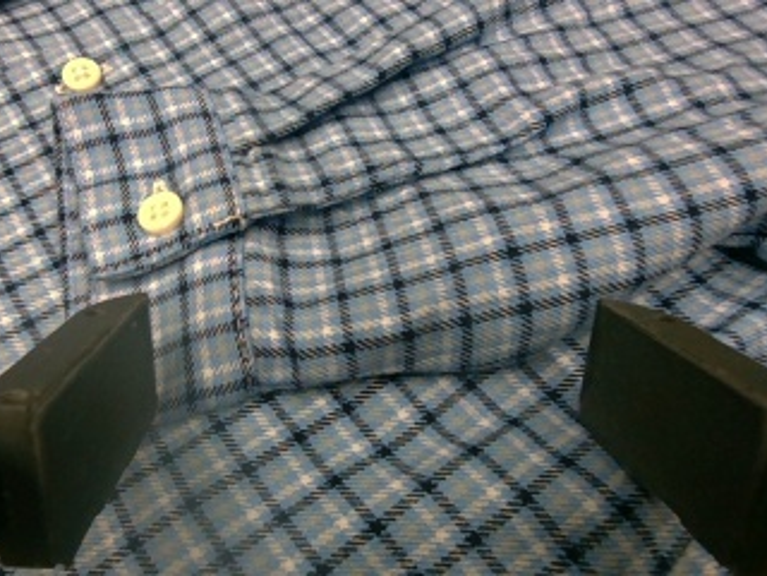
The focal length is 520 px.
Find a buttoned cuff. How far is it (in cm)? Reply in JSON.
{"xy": [161, 202], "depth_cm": 11.2}
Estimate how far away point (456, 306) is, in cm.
9.6
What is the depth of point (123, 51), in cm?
14.5
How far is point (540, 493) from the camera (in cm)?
8.7
